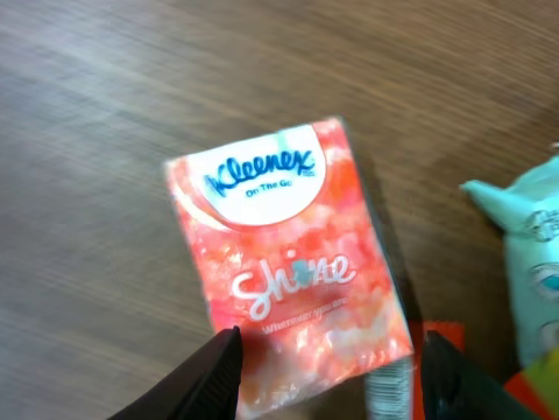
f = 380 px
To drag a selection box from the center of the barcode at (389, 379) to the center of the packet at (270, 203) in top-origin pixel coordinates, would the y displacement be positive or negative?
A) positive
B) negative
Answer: B)
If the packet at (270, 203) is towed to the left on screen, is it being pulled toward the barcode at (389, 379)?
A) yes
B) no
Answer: B)
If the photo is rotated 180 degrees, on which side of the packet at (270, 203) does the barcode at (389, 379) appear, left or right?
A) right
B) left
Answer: B)
